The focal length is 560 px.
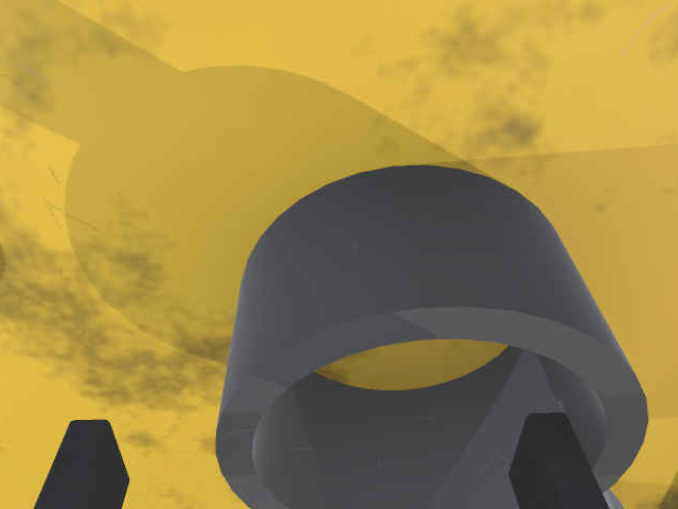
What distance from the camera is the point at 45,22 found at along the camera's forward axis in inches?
4.36

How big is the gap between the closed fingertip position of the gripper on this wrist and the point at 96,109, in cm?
8.9

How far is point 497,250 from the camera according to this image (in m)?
0.111

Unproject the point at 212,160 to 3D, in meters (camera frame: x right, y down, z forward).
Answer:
(-0.030, -0.022, 0.131)

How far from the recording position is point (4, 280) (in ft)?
0.500

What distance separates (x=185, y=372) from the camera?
178 mm

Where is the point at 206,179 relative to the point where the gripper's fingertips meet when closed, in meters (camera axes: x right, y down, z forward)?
(-0.028, -0.060, 0.013)

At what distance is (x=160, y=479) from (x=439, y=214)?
166 millimetres

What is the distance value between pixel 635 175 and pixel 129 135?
0.390 ft

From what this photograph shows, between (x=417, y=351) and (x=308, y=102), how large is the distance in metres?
0.087

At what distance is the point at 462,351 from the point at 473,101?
0.081 m

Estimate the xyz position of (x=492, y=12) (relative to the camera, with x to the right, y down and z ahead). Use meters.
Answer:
(0.030, -0.048, 0.113)

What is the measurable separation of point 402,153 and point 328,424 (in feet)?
0.277

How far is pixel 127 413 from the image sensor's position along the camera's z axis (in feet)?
0.625

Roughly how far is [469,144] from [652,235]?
5.7 centimetres

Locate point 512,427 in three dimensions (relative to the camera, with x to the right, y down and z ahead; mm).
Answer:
(48, 48, 158)

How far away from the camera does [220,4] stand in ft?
0.360

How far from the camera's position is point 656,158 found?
134mm

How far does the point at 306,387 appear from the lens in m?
0.171

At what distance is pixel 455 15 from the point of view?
0.370 feet
